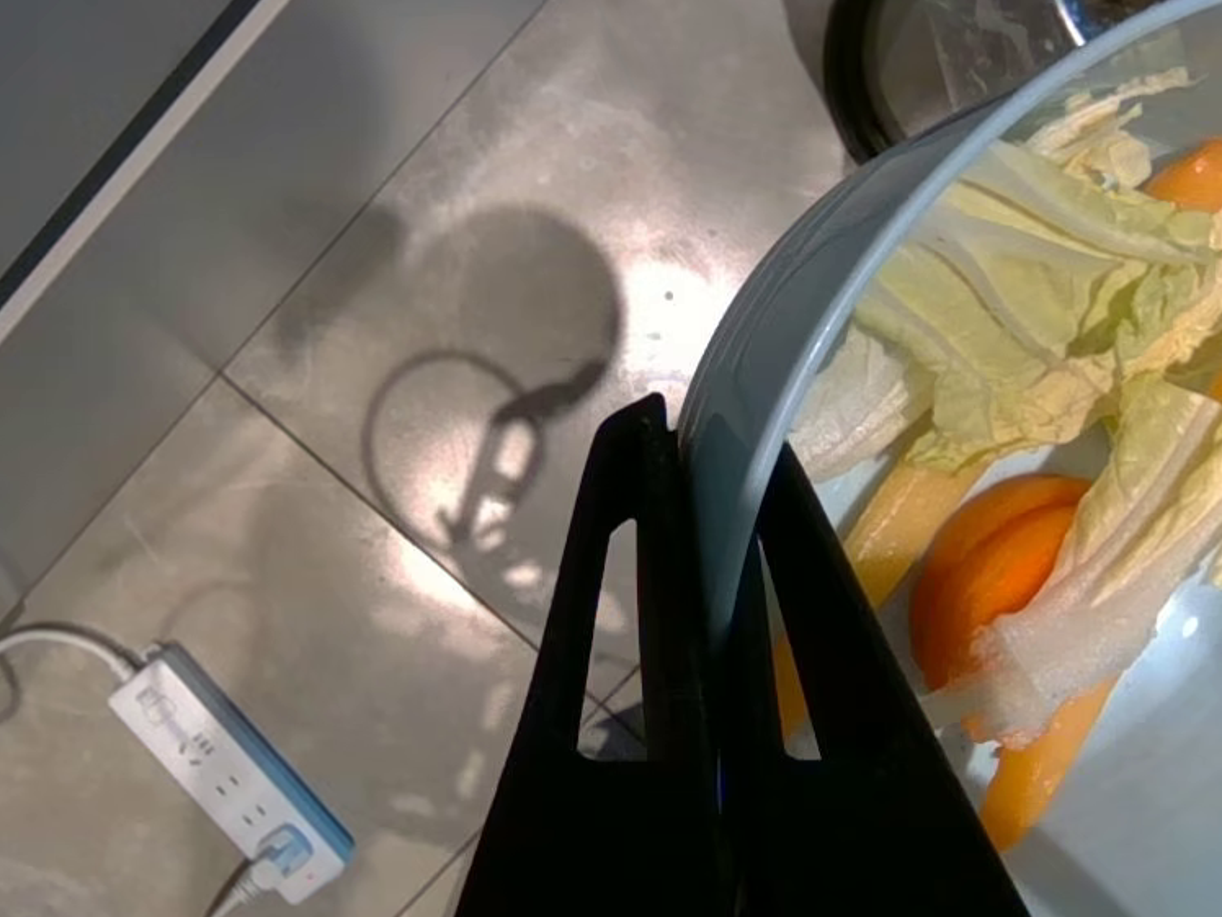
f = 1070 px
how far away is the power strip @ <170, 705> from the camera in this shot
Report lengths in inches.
~30in
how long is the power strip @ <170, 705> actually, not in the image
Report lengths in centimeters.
~21cm
